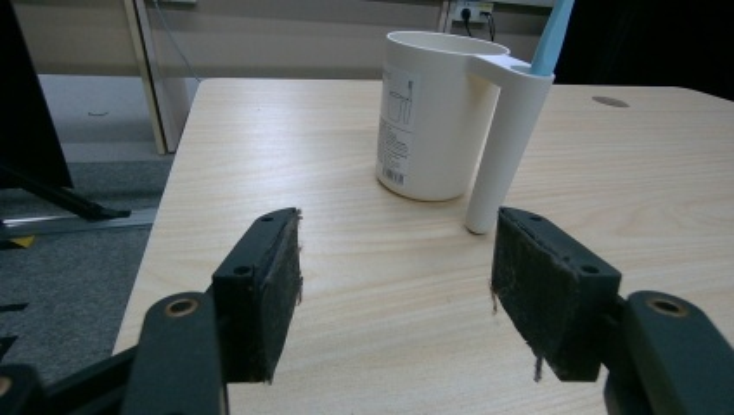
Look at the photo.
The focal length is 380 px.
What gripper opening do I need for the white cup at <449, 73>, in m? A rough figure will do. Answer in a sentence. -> The real width of the white cup at <449, 73> is roughly 0.09 metres.
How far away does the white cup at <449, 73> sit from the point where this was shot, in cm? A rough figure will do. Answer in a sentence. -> Looking through the camera, the white cup at <449, 73> is about 21 centimetres away.
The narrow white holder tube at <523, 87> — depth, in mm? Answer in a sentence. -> From where the picture was taken, the narrow white holder tube at <523, 87> is about 178 millimetres away.
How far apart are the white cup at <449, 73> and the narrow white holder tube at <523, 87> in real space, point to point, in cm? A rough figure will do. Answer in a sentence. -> The 3D distance between the white cup at <449, 73> and the narrow white holder tube at <523, 87> comes to 4 centimetres.
